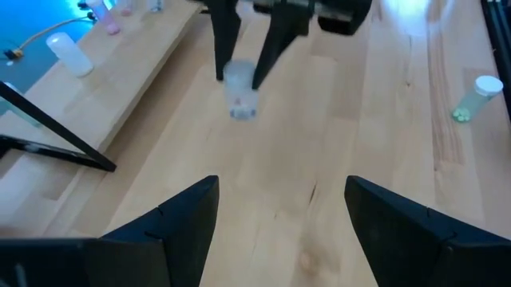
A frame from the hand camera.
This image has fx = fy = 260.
To land the fingertips on the small bottle at (489, 86), translate the gripper 26.0 cm to the right, 1.9 cm up and 21.0 cm forward.
